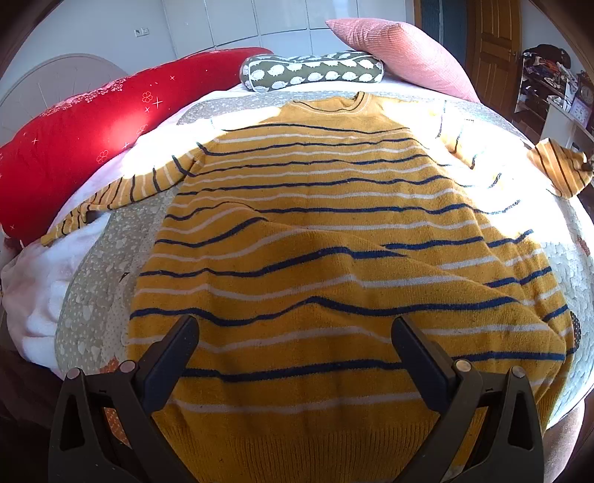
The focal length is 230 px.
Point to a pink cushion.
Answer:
(404, 55)

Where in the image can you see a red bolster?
(92, 123)

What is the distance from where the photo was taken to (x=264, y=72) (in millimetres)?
450

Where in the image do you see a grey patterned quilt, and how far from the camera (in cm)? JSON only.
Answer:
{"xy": [111, 268], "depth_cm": 18.6}

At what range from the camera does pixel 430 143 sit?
0.850ft

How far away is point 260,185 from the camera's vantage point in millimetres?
228

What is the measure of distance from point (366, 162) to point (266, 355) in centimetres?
21.9

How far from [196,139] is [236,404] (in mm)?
335

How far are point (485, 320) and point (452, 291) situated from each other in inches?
1.31

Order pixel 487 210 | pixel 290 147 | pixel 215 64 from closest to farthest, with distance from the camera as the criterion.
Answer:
pixel 487 210 → pixel 290 147 → pixel 215 64

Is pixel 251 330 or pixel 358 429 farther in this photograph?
pixel 251 330

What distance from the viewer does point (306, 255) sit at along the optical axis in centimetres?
15.1

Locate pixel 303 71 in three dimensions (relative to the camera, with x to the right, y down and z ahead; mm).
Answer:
(21, -469, 468)

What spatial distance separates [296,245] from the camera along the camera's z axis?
155mm

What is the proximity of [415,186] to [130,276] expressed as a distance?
0.957 feet

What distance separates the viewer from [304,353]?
11.4cm

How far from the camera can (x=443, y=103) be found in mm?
255

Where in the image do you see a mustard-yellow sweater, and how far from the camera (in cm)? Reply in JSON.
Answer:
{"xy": [316, 230], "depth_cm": 16.0}

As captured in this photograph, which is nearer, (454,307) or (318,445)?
(318,445)

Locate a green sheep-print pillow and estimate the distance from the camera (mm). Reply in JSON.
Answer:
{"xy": [312, 70], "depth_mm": 469}

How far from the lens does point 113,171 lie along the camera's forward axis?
14.95 inches

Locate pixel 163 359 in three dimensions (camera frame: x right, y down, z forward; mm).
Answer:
(-50, 42, 69)
